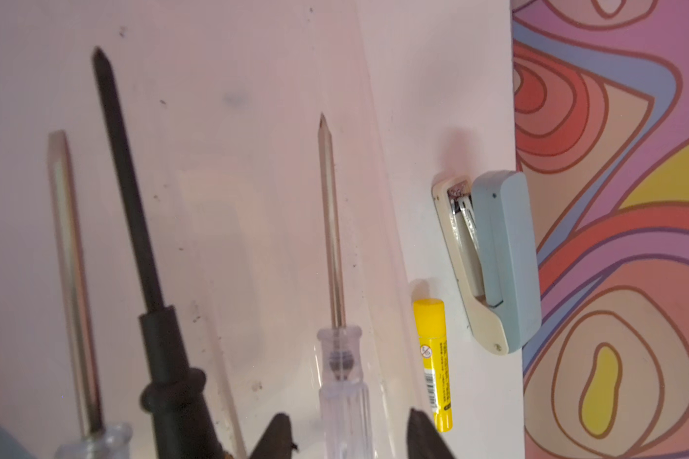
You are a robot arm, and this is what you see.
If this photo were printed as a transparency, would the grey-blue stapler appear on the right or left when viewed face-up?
right
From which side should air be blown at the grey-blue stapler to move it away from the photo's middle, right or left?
left
